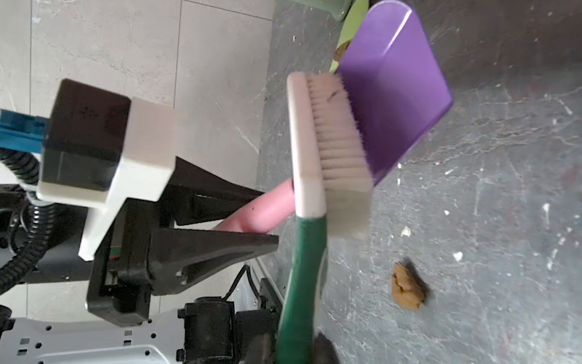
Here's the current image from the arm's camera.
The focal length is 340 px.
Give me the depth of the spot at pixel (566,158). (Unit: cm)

16.6 centimeters

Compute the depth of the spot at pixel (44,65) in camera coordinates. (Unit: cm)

62.6 centimeters

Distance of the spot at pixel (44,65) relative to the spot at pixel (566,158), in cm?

77.3 centimeters

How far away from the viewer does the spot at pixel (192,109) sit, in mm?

714 millimeters

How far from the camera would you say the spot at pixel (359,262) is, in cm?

34.1 centimeters

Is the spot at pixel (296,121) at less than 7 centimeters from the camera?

no

